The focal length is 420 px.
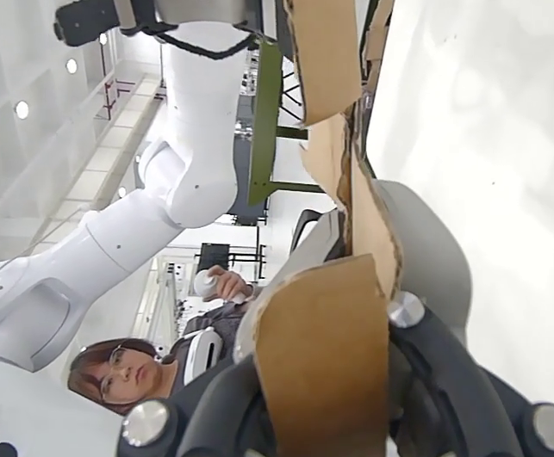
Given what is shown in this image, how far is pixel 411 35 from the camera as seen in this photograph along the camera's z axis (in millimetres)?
510

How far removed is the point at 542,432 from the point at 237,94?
48.1cm

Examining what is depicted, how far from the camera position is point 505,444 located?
0.059 meters

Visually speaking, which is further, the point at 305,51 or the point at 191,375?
the point at 191,375

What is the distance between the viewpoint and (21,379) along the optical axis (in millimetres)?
462

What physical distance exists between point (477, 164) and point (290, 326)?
0.334m

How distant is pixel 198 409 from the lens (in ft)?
0.255

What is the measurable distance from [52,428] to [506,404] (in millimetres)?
466

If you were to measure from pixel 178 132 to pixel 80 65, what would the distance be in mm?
7577

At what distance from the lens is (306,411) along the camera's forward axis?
8.1 cm

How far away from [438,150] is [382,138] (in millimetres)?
211

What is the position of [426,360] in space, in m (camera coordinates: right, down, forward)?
(0.029, 0.026, 0.078)

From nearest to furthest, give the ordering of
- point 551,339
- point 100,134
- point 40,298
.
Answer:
point 551,339, point 40,298, point 100,134

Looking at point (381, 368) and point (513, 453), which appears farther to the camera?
point (381, 368)

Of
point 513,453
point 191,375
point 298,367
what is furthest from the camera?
point 191,375

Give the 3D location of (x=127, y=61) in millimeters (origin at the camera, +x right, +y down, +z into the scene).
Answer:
(-2521, -2812, 7419)

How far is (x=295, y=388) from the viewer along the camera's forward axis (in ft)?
0.259

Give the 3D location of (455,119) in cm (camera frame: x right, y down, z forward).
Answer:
(17.7, -11.1, 39.1)

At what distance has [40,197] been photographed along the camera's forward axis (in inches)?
244.15

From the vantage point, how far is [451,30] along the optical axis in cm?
39.5

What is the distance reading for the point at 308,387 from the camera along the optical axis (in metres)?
0.079
